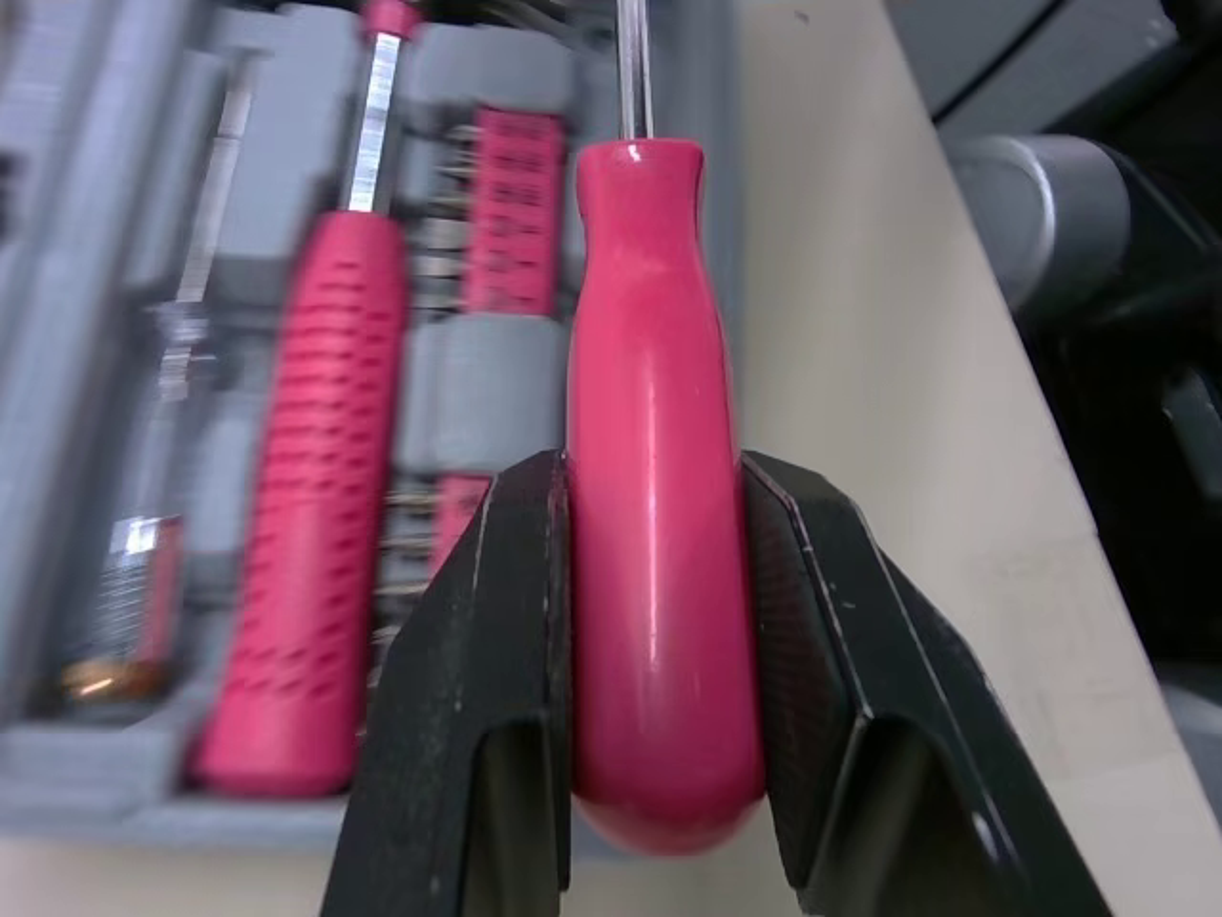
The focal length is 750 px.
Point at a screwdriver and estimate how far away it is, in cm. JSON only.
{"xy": [650, 575], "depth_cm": 7.8}
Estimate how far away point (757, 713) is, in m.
0.07
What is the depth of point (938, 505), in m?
0.16
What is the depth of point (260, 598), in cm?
11.9
